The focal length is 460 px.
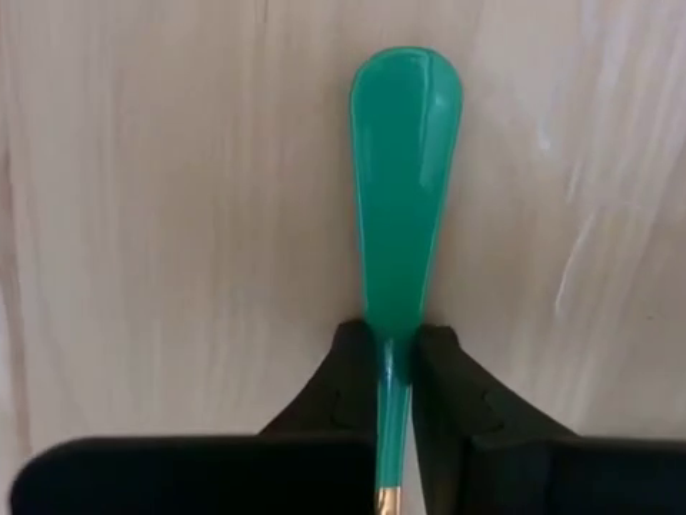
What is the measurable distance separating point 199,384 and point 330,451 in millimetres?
86

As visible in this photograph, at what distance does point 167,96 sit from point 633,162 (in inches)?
3.77

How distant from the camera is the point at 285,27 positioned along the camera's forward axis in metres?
0.090

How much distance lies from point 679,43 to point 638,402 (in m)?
0.077

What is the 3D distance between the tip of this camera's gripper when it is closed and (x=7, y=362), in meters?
0.095

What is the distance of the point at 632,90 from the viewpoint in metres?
0.089

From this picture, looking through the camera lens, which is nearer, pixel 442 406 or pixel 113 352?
pixel 442 406

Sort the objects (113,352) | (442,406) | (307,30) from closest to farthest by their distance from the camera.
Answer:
(442,406), (307,30), (113,352)

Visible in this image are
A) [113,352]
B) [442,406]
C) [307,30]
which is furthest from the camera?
[113,352]

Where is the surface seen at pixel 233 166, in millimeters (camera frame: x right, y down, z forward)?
(-23, -19, 98)

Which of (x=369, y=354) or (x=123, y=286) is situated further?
(x=123, y=286)

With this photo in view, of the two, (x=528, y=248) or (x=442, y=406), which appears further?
(x=528, y=248)

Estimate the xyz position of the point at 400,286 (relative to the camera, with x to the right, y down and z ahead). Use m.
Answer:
(0.012, 0.006, 0.096)

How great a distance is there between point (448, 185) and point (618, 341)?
0.175 ft

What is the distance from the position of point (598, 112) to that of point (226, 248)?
3.21 inches

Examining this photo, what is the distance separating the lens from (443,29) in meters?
0.089

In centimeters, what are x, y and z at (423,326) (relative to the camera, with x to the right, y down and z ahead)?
(1.7, 1.5, 9.9)

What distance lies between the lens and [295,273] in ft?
0.339

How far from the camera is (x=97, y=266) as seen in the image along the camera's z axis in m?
0.106

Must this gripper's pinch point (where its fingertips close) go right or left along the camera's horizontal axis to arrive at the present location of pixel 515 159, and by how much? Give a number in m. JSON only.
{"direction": "right", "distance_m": 0.024}

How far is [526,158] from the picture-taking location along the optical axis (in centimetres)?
9.4

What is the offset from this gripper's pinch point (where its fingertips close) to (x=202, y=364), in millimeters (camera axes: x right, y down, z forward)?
(-45, 6, 2)

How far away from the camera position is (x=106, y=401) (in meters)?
0.115

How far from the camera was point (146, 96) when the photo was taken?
0.312 ft

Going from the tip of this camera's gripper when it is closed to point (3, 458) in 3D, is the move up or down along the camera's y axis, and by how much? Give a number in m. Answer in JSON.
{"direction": "down", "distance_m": 0.034}

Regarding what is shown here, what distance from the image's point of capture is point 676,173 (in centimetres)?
9.3
